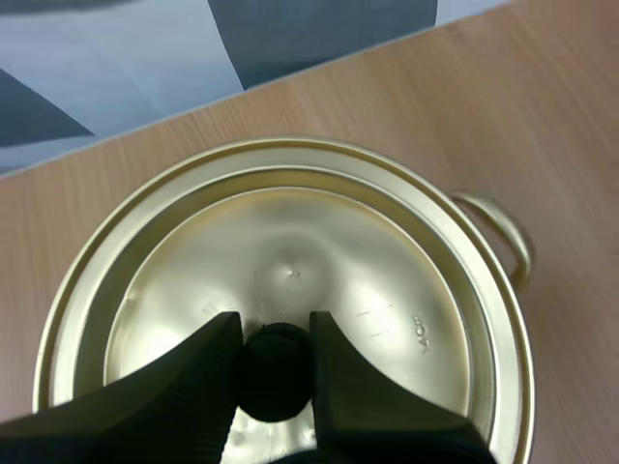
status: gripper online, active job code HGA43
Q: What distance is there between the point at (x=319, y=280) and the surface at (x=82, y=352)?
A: The point at (x=319, y=280) and the surface at (x=82, y=352) sit about 8.8 centimeters from each other.
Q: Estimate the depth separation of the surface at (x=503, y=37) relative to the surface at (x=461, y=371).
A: How much farther the surface at (x=503, y=37) is than the surface at (x=461, y=371) from the camera: 14.5 centimeters.
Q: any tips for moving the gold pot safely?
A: keep it level and hold it firmly
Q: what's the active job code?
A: the active job code is HGA43.
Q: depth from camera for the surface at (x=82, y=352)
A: The surface at (x=82, y=352) has a depth from the camera of 13.1 centimeters.
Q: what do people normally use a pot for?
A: cooking food
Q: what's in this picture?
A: a dark gripper with a round black knob between its fingers is over a shiny gold pot with a side handle, on a wooden surface.
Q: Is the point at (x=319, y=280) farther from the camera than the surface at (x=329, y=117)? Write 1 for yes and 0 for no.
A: 0
